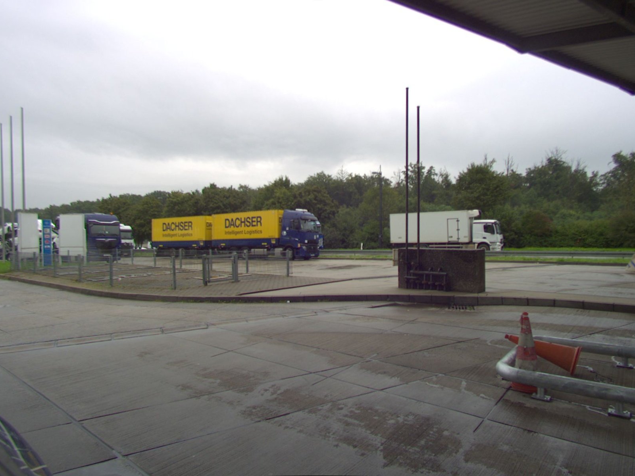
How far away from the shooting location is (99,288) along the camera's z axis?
12.1 metres

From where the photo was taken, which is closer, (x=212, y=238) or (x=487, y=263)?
(x=487, y=263)

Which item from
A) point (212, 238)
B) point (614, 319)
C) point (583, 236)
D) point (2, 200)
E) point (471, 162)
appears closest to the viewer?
point (614, 319)

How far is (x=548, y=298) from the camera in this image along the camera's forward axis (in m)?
8.47

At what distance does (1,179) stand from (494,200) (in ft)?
145

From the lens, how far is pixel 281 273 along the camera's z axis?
14.6 metres

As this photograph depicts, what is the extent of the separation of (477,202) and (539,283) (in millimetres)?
30523

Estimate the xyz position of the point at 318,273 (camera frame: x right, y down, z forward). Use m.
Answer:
(0.07, 1.63, 19.05)

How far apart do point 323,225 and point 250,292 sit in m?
43.1

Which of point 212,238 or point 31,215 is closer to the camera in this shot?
point 31,215

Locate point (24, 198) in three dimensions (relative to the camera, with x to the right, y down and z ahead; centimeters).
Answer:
(-1870, -243, 2535)

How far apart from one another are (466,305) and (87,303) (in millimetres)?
9448

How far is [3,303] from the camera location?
34.4ft

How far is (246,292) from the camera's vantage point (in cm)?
1060

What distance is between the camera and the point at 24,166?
25.4 meters

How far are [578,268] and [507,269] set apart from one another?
386 centimetres

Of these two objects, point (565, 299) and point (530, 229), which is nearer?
point (565, 299)

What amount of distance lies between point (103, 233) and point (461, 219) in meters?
29.6

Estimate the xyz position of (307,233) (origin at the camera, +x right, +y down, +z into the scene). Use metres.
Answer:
(-0.76, -0.32, 30.81)

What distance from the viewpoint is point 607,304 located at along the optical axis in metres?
7.88

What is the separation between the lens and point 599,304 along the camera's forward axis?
7.96 meters

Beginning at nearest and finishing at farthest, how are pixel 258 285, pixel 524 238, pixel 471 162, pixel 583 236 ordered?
pixel 258 285, pixel 583 236, pixel 524 238, pixel 471 162

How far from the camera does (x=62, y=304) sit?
33.3ft
